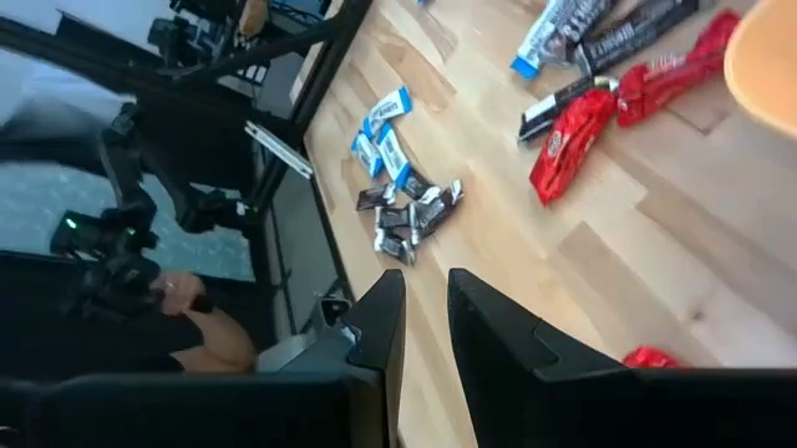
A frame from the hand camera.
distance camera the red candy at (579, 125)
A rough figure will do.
approximately 27 centimeters
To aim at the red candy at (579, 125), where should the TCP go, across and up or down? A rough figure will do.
11 centimeters right and 2 centimeters up
